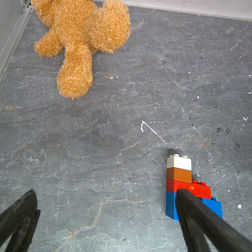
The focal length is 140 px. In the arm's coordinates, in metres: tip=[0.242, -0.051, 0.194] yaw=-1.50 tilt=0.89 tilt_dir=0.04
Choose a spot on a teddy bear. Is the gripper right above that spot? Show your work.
Teddy bear: at (80, 32)
Where the gripper would land: (104, 192)
Offset right in the picture ≈ -0.054 m
Offset up in the picture ≈ 0.296 m
Picture right, in the arm's axes = (cos(yaw), sin(yaw)) = (cos(-1.50), sin(-1.50)) = (0.071, -0.997)
Picture up, in the arm's axes = (-sin(yaw), cos(yaw)) = (0.997, 0.071)
Move = offset right · picture right + offset up · picture up = -0.054 · (0.071, -0.997) + 0.296 · (0.997, 0.071) = (0.291, 0.075) m
Goal = tip + move = (0.242, -0.051) + (0.291, 0.075) = (0.533, 0.024) m
Length of the move = √(0.291² + 0.075²) = 0.301 m
Lined up (within 0.02 m)? 0.301 ≥ 0.02, so no
